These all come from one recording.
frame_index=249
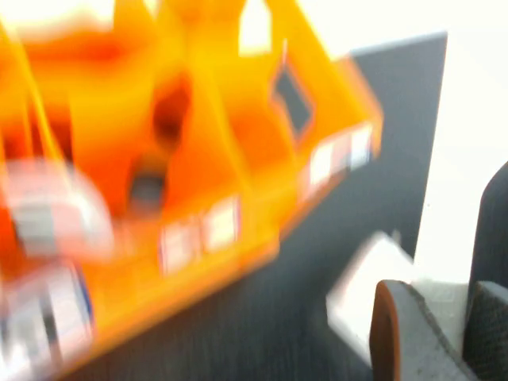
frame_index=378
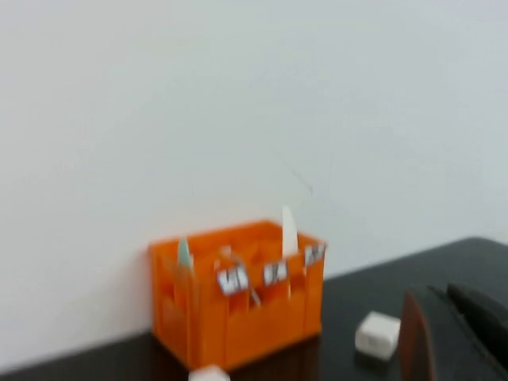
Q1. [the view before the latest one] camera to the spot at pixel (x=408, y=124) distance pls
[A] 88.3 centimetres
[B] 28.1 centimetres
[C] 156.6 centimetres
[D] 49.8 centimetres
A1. D

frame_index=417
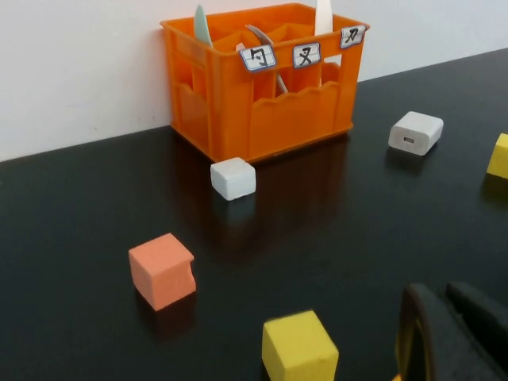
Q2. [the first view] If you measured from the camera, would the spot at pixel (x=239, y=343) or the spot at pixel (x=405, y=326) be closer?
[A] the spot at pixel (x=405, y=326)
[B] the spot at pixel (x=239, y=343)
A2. A

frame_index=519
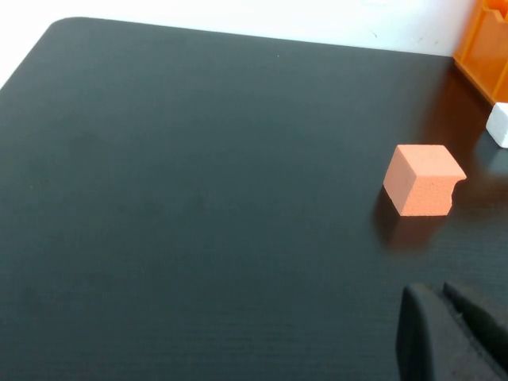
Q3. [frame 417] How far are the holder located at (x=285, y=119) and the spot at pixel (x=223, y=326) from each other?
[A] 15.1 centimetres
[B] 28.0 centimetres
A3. B

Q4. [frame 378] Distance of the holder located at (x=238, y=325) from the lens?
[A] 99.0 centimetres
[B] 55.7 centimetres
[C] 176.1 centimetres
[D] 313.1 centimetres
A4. B

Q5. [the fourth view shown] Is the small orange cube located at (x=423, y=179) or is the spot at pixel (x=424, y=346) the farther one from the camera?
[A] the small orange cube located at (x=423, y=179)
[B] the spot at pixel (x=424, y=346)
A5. A

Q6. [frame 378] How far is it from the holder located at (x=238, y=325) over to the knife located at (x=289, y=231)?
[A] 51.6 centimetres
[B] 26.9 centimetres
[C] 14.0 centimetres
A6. C

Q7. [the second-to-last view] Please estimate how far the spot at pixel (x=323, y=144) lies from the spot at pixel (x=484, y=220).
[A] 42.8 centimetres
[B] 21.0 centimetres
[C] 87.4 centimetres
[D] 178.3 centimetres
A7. B

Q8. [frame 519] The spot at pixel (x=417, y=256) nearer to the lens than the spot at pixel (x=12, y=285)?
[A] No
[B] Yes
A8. A

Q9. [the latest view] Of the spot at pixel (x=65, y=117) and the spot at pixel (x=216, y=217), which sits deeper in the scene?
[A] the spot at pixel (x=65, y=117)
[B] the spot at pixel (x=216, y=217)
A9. A

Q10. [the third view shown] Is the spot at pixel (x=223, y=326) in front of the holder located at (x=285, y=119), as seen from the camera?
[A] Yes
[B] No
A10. A

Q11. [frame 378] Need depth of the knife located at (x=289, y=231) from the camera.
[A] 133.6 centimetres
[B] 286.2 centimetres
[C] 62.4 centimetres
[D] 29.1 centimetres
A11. C

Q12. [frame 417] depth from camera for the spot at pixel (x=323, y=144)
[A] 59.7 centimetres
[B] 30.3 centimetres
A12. A

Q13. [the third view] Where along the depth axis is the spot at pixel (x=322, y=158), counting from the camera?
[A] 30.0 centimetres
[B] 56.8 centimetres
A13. B

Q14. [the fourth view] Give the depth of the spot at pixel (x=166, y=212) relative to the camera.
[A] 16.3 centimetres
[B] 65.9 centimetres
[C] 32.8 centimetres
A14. C

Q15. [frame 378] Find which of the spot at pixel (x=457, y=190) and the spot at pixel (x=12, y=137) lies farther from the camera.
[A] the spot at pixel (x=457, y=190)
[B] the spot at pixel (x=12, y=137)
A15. A

